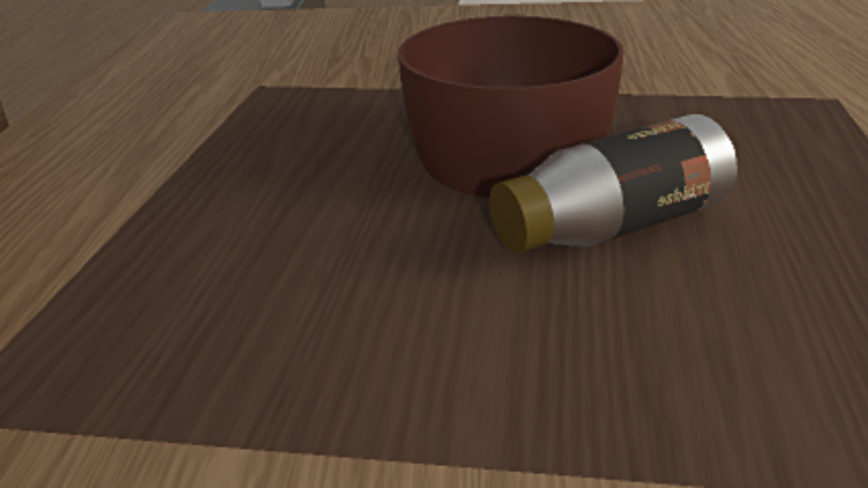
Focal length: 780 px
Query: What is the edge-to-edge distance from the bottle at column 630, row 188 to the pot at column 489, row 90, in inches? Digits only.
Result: 0.4
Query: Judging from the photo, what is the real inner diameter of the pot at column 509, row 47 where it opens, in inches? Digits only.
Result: 4.2
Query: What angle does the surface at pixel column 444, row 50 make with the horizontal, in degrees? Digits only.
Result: 87
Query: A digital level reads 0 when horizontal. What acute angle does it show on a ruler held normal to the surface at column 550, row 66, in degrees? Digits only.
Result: 7
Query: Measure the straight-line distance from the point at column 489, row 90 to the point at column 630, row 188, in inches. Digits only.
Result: 2.9
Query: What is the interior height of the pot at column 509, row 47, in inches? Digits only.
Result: 2.3
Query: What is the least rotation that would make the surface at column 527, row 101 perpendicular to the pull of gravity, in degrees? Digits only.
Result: 89
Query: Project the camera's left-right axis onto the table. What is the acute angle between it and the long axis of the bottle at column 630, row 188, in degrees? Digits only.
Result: 26
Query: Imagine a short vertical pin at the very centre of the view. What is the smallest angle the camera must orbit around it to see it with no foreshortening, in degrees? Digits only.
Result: 33
